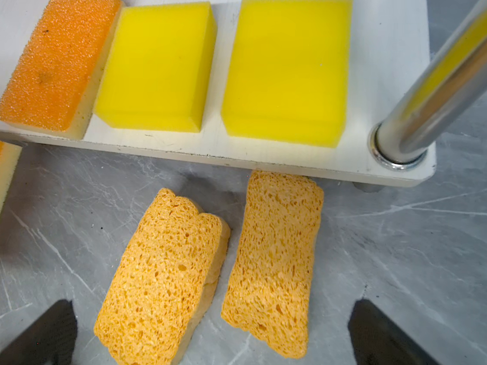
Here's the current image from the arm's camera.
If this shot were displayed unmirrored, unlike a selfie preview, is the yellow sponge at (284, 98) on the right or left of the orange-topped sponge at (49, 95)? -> right
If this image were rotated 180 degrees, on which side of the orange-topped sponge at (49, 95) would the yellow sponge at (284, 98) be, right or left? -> left
